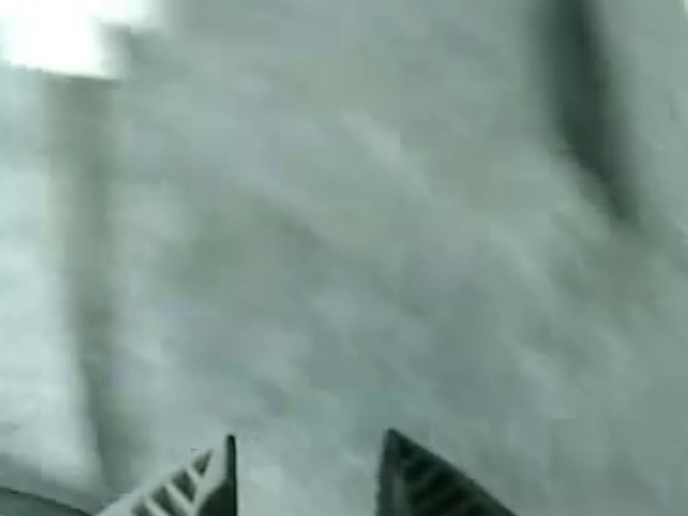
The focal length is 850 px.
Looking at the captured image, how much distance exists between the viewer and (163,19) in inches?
4.64

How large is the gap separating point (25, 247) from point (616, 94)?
8.6 cm

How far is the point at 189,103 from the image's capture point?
119 millimetres

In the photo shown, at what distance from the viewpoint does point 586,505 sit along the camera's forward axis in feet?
0.41

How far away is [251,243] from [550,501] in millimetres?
59

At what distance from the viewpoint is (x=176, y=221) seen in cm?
12.2

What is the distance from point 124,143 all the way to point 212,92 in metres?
0.01

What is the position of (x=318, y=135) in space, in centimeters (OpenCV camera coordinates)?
(-0.4, -1.7, 11.9)

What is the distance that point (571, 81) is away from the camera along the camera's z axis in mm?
117

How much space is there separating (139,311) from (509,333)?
2.13 inches

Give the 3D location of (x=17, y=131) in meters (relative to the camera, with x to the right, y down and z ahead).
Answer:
(-0.047, -0.018, 0.122)

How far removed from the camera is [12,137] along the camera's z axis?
0.12 metres

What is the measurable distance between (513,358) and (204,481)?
0.155 feet

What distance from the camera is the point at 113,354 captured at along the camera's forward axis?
12.6 cm

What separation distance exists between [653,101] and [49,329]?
0.299 ft

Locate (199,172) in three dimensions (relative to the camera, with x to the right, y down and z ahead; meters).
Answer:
(-0.021, -0.012, 0.121)

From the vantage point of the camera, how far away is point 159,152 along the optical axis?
0.12 metres

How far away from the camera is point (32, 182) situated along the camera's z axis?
0.12m
